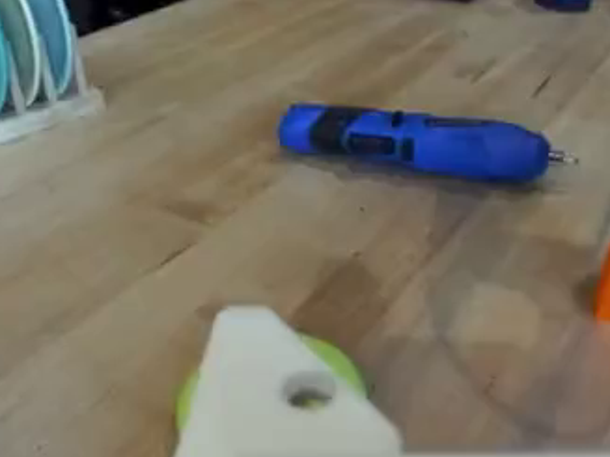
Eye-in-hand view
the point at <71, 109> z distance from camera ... 57.9 cm
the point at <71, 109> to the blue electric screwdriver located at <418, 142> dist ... 28.5 cm
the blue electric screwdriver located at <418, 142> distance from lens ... 49.2 cm
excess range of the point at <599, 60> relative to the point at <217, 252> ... 25.0 cm
